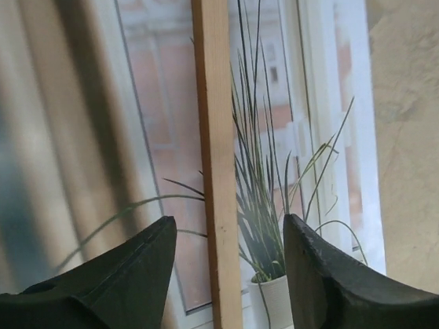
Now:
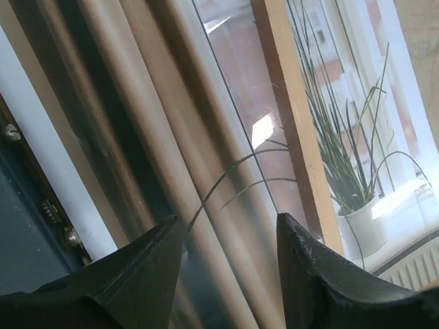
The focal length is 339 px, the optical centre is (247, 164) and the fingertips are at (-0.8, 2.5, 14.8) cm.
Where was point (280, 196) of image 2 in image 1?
[183, 252]
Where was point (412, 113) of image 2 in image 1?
[363, 180]
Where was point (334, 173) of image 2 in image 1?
[255, 234]
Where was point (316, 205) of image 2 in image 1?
[219, 274]
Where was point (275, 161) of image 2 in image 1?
[185, 211]
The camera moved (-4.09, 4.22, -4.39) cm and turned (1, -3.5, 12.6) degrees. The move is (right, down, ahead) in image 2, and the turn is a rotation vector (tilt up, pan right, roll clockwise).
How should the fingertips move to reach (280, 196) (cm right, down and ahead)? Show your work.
Match in image 1: (183, 252)
Lens distortion: small
Corrected for the turn = (183, 252) rotated by (-1, 3.5, -12.6) degrees = (225, 267)
Shift in y = 267 − 196 = 71 px
Pixels from centre = 267 − 164 = 103 px
Depth = (focal length × move down − pixels from centre × move ahead) / shift = (339 × 4.22 − 103 × (-4.39)) / 71 = (1430.58 − (-452.17)) / 71 = 1882.75 / 71 = 26.5 cm
Right of the camera = (x − centre x) × depth / focal length = (280 − 247) × 26.5 / 339 = 2.6 cm
Down from the camera = (y − centre y) × depth / focal length = (196 − 164) × 26.5 / 339 = 2.5 cm
Offset = (right, down, depth) − fingertips = (2.6, 2.5, 26.5) − (-0.8, 2.5, 14.8) = (3.4, 0.0, 11.7) cm
Between the fingers? no
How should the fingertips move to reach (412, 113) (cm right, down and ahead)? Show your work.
Match in image 1: (363, 180)
Lens distortion: small
Corrected for the turn = (363, 180) rotated by (-1, 3.5, -12.6) degrees = (388, 158)
Shift in y = 158 − 113 = 45 px
Pixels from centre = 158 − 164 = -6 px
Depth = (focal length × move down − pixels from centre × move ahead) / shift = (339 × 4.22 − (-6) × (-4.39)) / 45 = (1430.58 − 26.34) / 45 = 1404.24 / 45 = 31.2 cm
Right of the camera ≈ 15.3 cm
Down from the camera ≈ -4.7 cm
Offset = (right, down, depth) − fingertips = (15.3, -4.7, 31.2) − (-0.8, 2.5, 14.8) = (16.1, -7.2, 16.4) cm
Between the fingers? no
